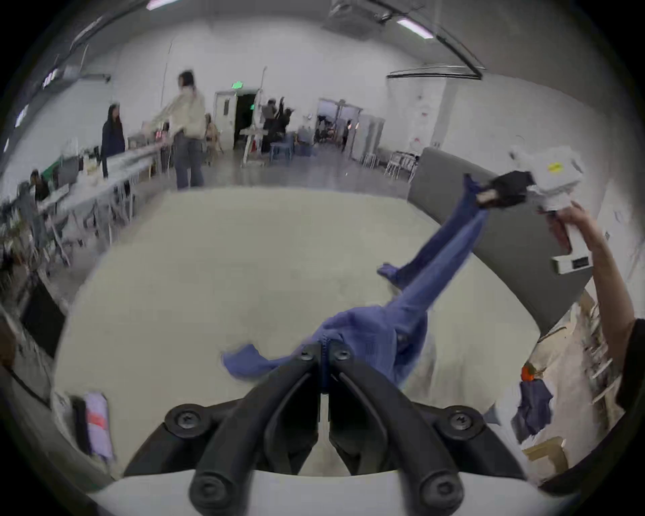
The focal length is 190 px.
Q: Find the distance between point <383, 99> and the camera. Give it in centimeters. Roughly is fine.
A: 544 centimeters from the camera.
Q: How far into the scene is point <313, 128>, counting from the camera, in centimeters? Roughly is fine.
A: I'd say 570 centimeters.
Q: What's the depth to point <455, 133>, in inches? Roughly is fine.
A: Maybe 204 inches.
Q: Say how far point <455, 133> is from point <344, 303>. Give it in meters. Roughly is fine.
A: 8.52 meters or so.
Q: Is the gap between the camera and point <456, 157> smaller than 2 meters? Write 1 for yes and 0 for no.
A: 1
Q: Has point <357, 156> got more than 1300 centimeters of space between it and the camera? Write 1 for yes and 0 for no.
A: 0
